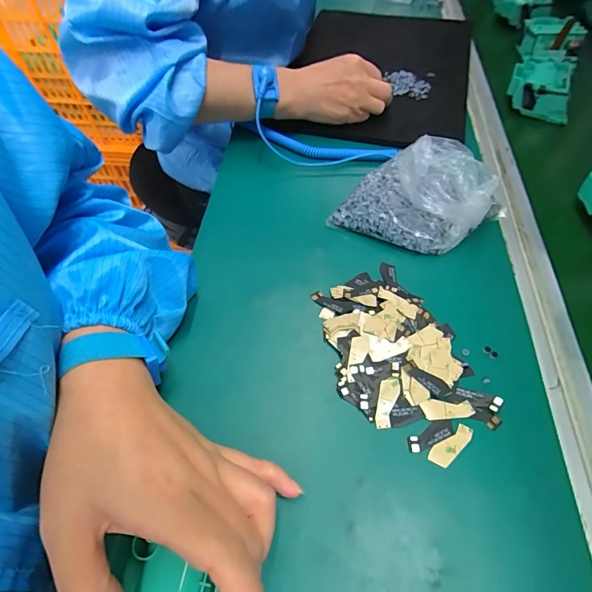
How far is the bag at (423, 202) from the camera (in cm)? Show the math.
Edge pixels: (356, 233), (463, 144)
True span: about 13.7 cm
Span in pixels = sqrt((463 - 356)^2 + (233 - 144)^2) = 139 px
Focal length: about 370 px
Distance from the camera = focal length * true span / span in pixels = 370 * 13.7 / 139 = 36.5 cm
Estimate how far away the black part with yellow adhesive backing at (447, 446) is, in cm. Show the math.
Edge pixels: (467, 426), (433, 463)
True span: about 3.5 cm
Span in pixels = sqrt((467 - 433)^2 + (463 - 426)^2) = 50 px
Distance from the camera = focal length * true span / span in pixels = 370 * 3.5 / 50 = 25.9 cm
